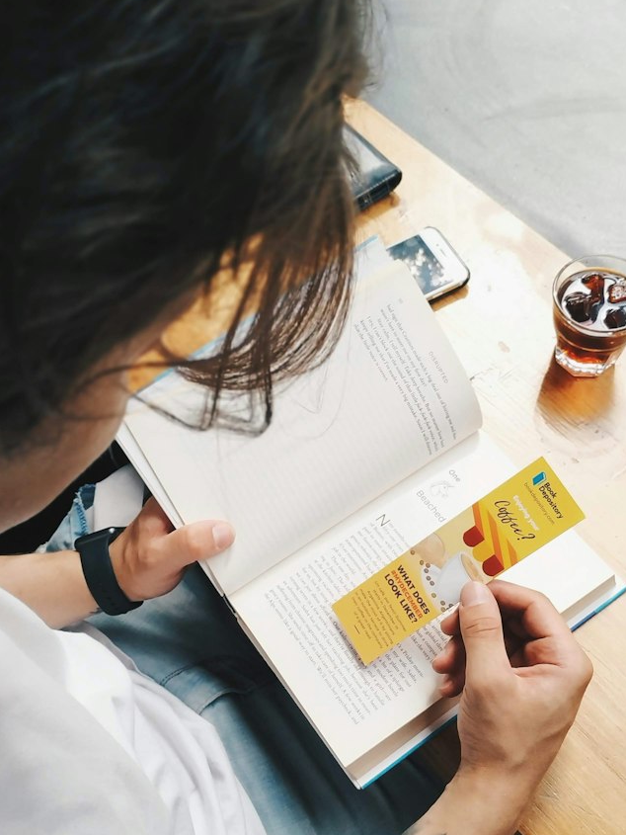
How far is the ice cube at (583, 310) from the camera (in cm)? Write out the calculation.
Opposite edges: (563, 302), (602, 302)
Actual size parallel to the image plane ≈ 3.8 cm
Apparent size = 602 − 563 = 39 px
Focal length ≈ 870 px
Distance from the camera = focal length × actual size / apparent size = 870 × 3.8 / 39 = 84.8 cm
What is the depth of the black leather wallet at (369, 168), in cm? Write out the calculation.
Opposite edges: (348, 125), (360, 212)
Actual size parallel to the image plane ≈ 9.9 cm
Apparent size = √((360 − 348)² + (212 − 125)²) = 88 px
Distance from the camera = focal length × actual size / apparent size = 870 × 9.9 / 88 = 97.9 cm
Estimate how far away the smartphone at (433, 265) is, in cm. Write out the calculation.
Opposite edges: (409, 237), (455, 292)
Actual size parallel to the image plane ≈ 7.7 cm
Apparent size = √((455 − 409)² + (292 − 237)²) = 72 px
Distance from the camera = focal length × actual size / apparent size = 870 × 7.7 / 72 = 93.0 cm
